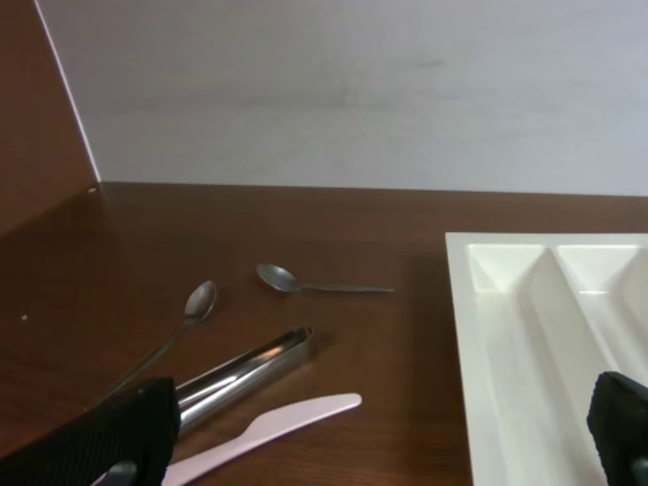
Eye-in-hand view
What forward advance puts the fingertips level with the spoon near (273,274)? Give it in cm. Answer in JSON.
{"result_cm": 29.4}

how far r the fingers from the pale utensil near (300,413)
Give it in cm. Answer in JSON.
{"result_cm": 22.3}

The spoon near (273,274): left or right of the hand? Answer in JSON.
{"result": "left"}

